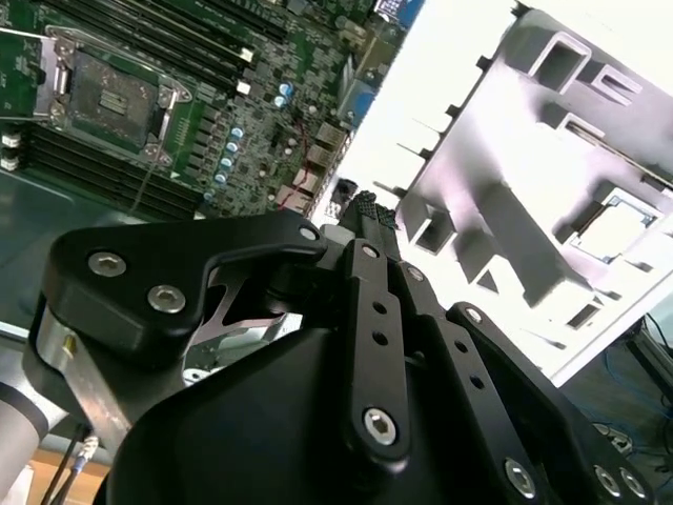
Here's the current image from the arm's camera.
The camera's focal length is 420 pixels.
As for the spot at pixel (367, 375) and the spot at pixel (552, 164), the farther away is the spot at pixel (552, 164).
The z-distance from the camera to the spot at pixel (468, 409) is 7.5cm.
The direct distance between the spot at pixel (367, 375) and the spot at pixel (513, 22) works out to 31.3cm.
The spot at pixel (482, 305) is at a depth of 43.4cm.
